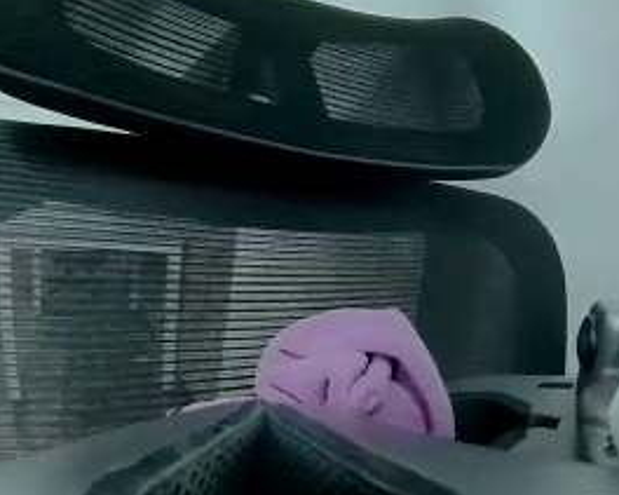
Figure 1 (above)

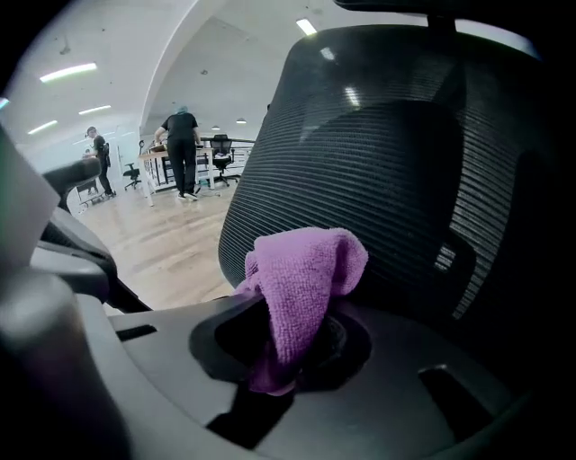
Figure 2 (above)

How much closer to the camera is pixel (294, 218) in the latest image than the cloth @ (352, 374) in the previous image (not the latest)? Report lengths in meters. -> 0.030 m
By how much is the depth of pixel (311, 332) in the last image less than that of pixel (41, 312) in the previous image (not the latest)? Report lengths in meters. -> 0.073 m
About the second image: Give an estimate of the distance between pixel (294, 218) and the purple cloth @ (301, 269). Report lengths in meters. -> 0.047 m
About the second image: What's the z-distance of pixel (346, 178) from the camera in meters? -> 0.088 m
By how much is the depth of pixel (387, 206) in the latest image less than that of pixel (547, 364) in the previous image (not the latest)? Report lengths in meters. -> 0.235 m
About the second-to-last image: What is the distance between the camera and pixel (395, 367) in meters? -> 0.145 m
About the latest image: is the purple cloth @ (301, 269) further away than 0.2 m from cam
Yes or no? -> No
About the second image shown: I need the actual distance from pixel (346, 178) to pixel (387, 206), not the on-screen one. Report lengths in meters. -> 0.034 m
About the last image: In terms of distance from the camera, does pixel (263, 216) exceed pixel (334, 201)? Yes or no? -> Yes
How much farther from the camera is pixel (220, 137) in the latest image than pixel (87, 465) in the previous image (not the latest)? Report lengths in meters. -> 2.655 m
